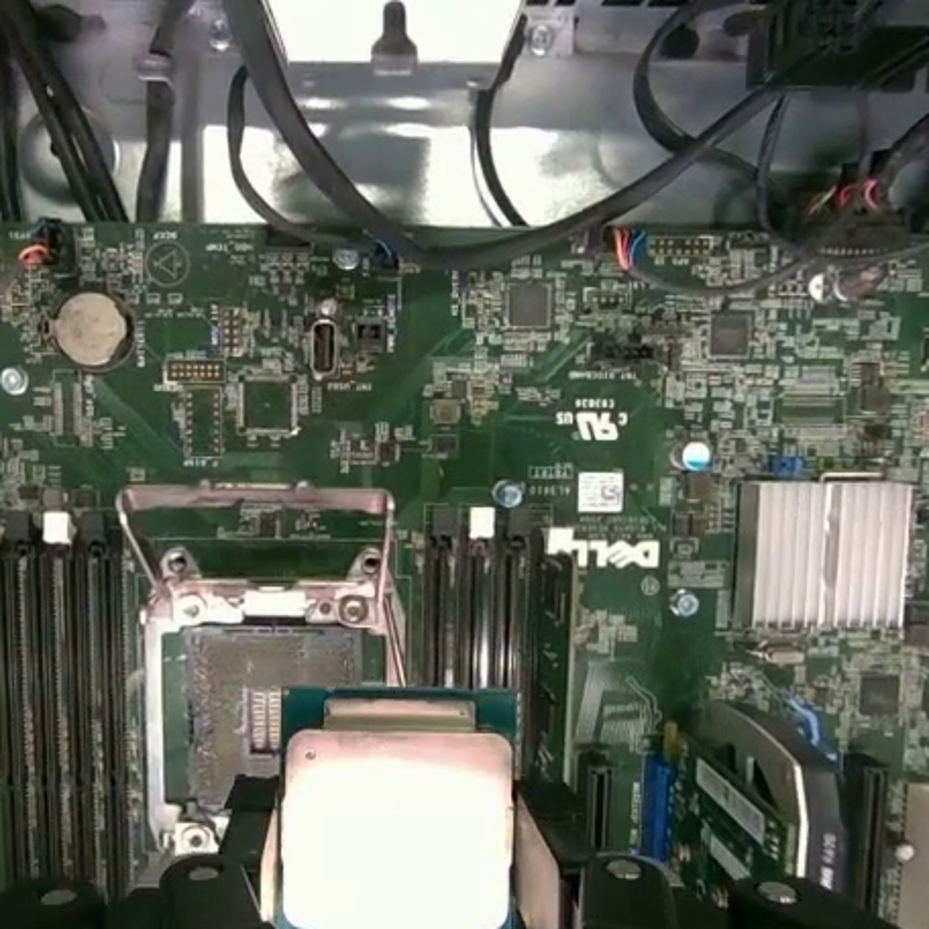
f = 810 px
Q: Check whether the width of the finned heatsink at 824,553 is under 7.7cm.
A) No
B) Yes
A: B
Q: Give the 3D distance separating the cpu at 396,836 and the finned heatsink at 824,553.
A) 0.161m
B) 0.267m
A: A
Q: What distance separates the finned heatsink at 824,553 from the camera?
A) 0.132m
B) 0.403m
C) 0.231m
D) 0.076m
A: C
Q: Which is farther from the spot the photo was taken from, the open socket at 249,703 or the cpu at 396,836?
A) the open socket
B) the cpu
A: A
